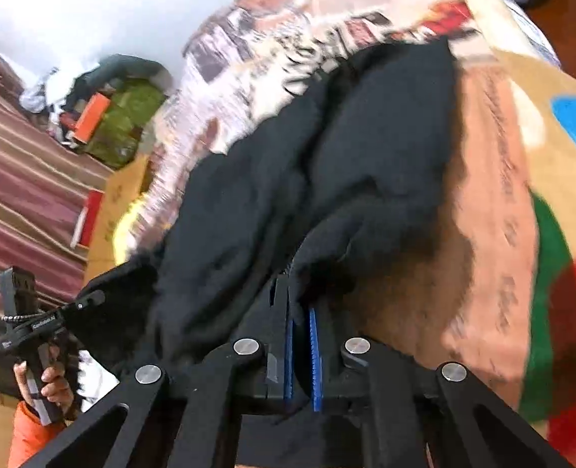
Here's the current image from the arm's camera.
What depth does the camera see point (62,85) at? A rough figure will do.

around 1.24m

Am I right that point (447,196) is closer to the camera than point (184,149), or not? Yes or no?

yes

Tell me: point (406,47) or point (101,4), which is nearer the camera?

point (406,47)

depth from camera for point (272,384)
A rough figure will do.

around 0.07m

